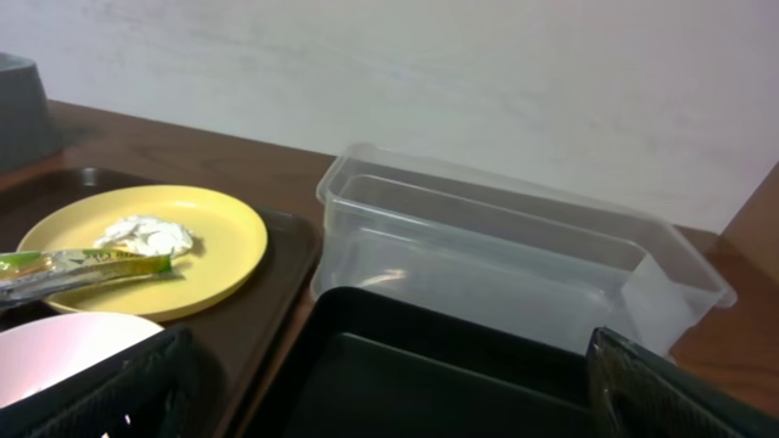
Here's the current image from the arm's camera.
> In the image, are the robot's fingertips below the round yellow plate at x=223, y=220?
Yes
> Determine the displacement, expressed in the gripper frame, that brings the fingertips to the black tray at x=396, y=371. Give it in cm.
Right by 0.7 centimeters, then down by 15.6 centimeters, then forward by 14.8 centimeters
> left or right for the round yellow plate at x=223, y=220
Left
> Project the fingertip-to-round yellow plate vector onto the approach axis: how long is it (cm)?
About 29.1 centimeters
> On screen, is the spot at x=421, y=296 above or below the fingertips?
Above
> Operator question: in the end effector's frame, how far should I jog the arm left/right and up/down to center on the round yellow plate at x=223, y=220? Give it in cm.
Left by 16.7 centimeters, then down by 9.9 centimeters
